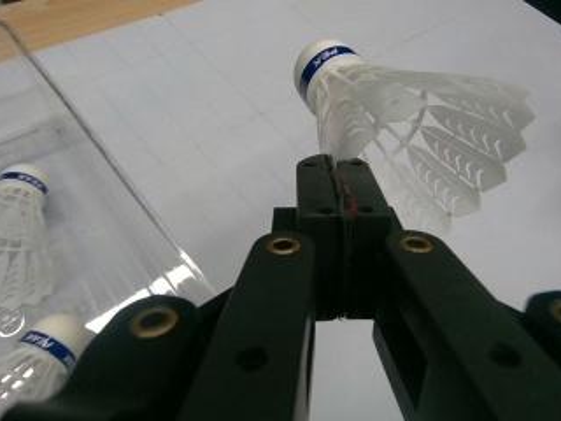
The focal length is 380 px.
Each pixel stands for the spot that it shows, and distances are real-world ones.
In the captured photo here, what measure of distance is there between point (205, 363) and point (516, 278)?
27.1 cm

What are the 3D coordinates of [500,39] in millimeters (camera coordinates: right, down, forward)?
(247, -192, 407)

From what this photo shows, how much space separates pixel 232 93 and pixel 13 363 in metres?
0.230

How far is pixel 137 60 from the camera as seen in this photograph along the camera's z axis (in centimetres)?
32.4

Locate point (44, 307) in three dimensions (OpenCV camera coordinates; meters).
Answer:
(-0.128, 0.053, 0.214)

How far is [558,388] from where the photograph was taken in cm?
4.5

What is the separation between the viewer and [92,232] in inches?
9.48

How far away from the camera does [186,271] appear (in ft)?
0.764

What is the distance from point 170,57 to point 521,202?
0.315 meters

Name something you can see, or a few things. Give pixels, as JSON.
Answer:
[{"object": "feathery white shuttlecock", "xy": [411, 120]}]

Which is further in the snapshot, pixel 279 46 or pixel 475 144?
pixel 279 46

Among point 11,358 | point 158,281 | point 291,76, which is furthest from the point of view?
point 291,76

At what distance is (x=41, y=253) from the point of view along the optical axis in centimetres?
22.2

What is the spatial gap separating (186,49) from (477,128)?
0.280 m

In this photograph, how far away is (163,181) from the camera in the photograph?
265mm

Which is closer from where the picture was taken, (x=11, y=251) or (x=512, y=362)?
(x=512, y=362)

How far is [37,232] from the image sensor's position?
22.2 cm

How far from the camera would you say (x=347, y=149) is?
0.399ft
